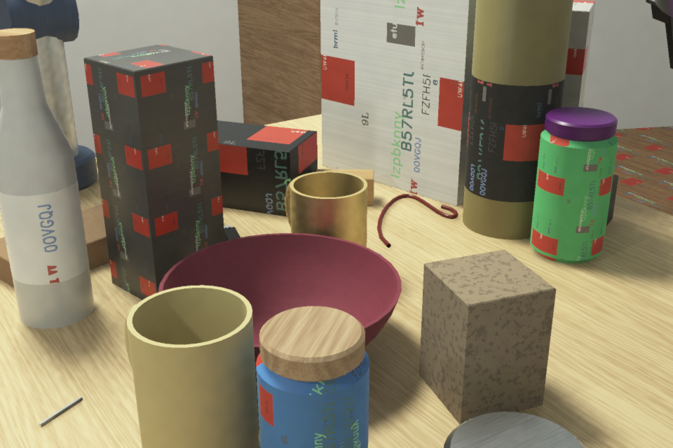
Q: I'd like the distance from the camera to the jar at (573, 184).
Options: 73cm | 103cm
A: 73cm
Q: Which is farther out, the mug at (194, 376) or the point at (399, 1)?
Options: the point at (399, 1) | the mug at (194, 376)
A: the point at (399, 1)
Q: What distance separates the jar at (573, 184) from the point at (214, 341)?
Options: 40cm | 9cm | 19cm | 4cm
A: 40cm
Q: Could you estimate how far the point at (492, 257) is from the camera?
Options: 34cm | 57cm | 95cm | 158cm
A: 57cm
Q: Camera distance of the point at (214, 341)?
Options: 45cm | 90cm
A: 45cm
Q: Compute the norm of the vector from the mug at (194, 376) to the point at (334, 430).
Options: 8cm | 4cm
A: 8cm
Q: Compare the depth of the point at (341, 141) and the point at (48, 283). Which is farther?
Options: the point at (341, 141) | the point at (48, 283)
A: the point at (341, 141)
